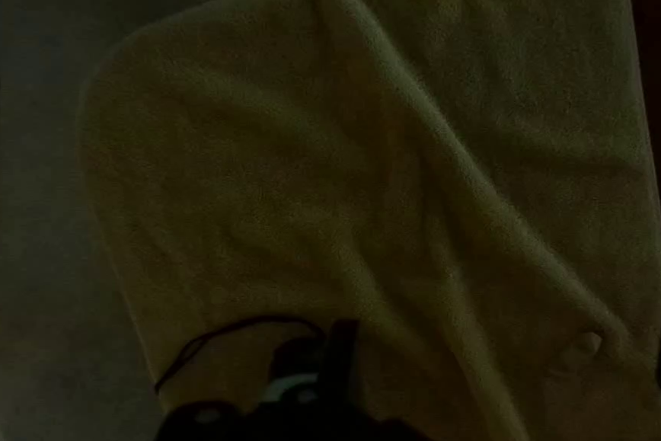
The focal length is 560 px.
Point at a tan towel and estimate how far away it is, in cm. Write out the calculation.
Position in the image: (365, 152)
Endpoints: (104, 230), (659, 218)
Apparent size = sqrt((659 - 104)**2 + (230 - 218)**2) = 555 px
Physical size ~ 60.8 cm
Depth = focal length * physical size / apparent size = 560 * 60.8 / 555 = 61.3 cm
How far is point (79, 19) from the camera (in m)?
1.40
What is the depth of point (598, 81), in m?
0.55
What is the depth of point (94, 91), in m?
0.61
